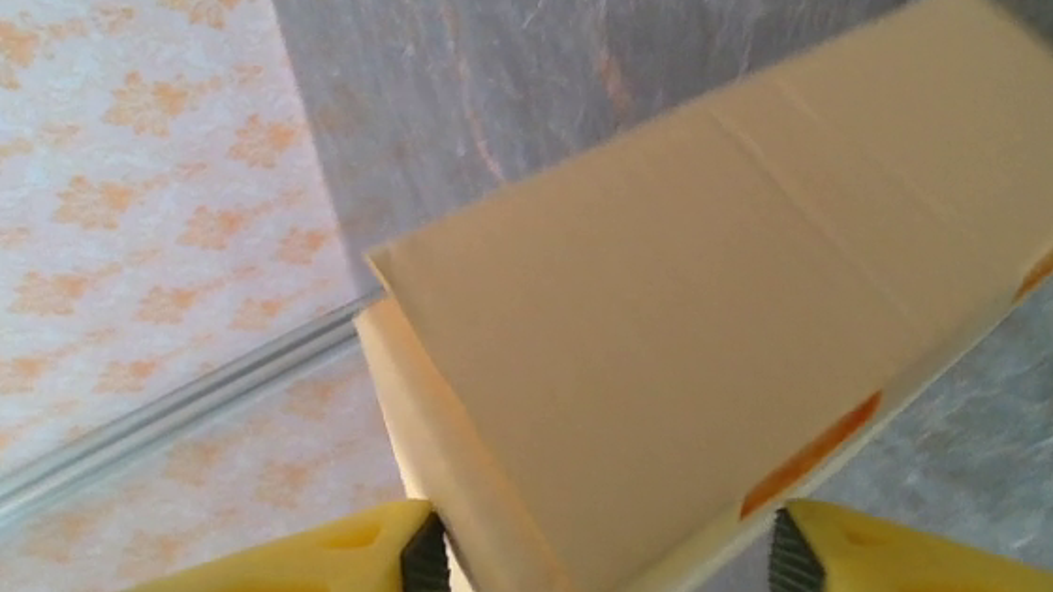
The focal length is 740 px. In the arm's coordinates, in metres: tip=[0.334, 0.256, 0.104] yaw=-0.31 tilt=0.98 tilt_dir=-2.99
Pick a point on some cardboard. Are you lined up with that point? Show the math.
Cardboard: at (649, 337)
Where the gripper would land if it went straight down: (1009, 237)
Offset right in the picture ≈ -0.006 m
Offset up in the picture ≈ 0.028 m (measured parallel to the ground, though from here the point appears below the landing spot)
Picture right, in the arm's axes = (cos(yaw), sin(yaw)) = (cos(-0.31), sin(-0.31)) = (0.952, -0.305)
Picture up, in the arm's axes = (-sin(yaw), cos(yaw)) = (0.305, 0.952)
Move = offset right · picture right + offset up · picture up = -0.006 · (0.952, -0.305) + 0.028 · (0.305, 0.952) = (0.003, 0.028) m
Target = tip + move = (0.334, 0.256) + (0.003, 0.028) = (0.337, 0.284) m
Distance to move = √(0.003² + 0.028²) = 0.028 m
Lined up (within 0.02 m)? 0.028 ≥ 0.02, so no
